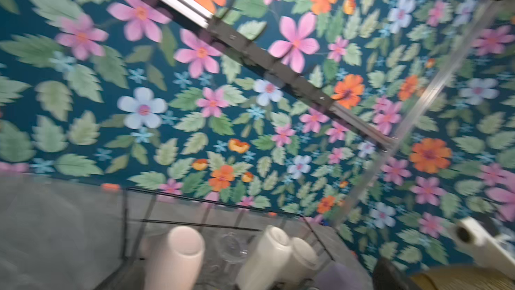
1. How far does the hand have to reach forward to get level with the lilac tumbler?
7.8 in
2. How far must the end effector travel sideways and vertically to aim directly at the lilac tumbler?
right: 5.3 in, down: 12.5 in
